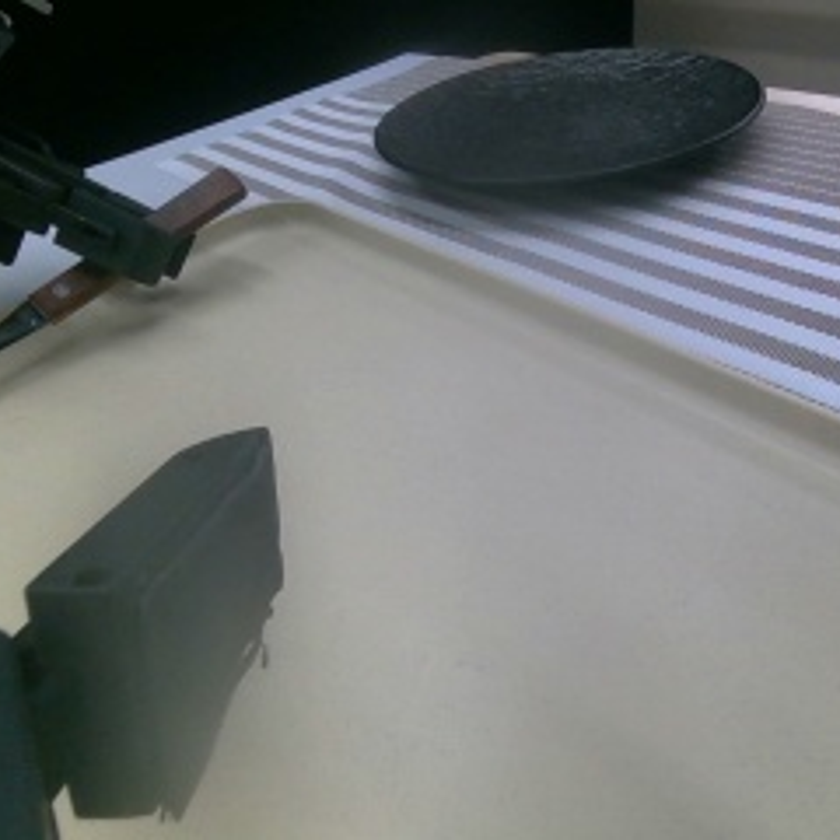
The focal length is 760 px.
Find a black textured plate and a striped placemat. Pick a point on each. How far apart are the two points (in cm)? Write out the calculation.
Black textured plate: pixel (558, 117), depth ≈ 43.7 cm
Striped placemat: pixel (778, 253), depth ≈ 30.1 cm
Offset in the image plane ≈ 13.3 cm
Depth offset = 43.7 - 30.1 = 13.6 cm
Distance = √(offset in the image plane² + depth offset²) = √(13.3² + 13.6²) = 19.0 cm
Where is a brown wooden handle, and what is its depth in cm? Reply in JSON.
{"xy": [218, 190], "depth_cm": 32.7}
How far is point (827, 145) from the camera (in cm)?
37.7
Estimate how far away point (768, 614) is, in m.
0.172
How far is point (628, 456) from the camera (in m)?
0.217
